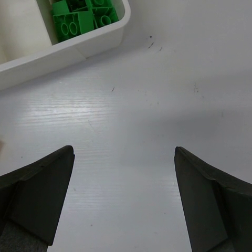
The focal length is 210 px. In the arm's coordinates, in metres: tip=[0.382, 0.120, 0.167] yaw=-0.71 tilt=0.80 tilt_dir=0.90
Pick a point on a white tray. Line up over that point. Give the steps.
White tray: at (37, 58)
Going straight down, the gripper lands at: (132, 130)
Offset right in the picture ≈ -0.090 m
Offset up in the picture ≈ 0.079 m
Picture right, in the arm's axes = (cos(yaw), sin(yaw)) = (cos(-0.71), sin(-0.71)) = (0.758, -0.652)
Picture up, in the arm's axes = (-sin(yaw), cos(yaw)) = (0.652, 0.758)
Move = offset right · picture right + offset up · picture up = -0.090 · (0.758, -0.652) + 0.079 · (0.652, 0.758) = (-0.017, 0.119) m
New position = tip + move = (0.382, 0.120) + (-0.017, 0.119) = (0.365, 0.239) m
Distance to move = √((-0.017)² + 0.119²) = 0.120 m
Lined up already (within 0.02 m)? 0.120 ≥ 0.02, so no
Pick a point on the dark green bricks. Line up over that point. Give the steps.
Dark green bricks: at (79, 18)
Going straight down, the gripper lands at: (132, 130)
Offset right in the picture ≈ -0.052 m
Offset up in the picture ≈ 0.124 m
Picture right, in the arm's axes = (cos(yaw), sin(yaw)) = (cos(-0.71), sin(-0.71)) = (0.758, -0.652)
Picture up, in the arm's axes = (-sin(yaw), cos(yaw)) = (0.652, 0.758)
Move = offset right · picture right + offset up · picture up = -0.052 · (0.758, -0.652) + 0.124 · (0.652, 0.758) = (0.041, 0.128) m
New position = tip + move = (0.382, 0.120) + (0.041, 0.128) = (0.423, 0.248) m
Distance to move = √(0.041² + 0.128²) = 0.134 m
Lined up already (within 0.02 m)? 0.134 ≥ 0.02, so no
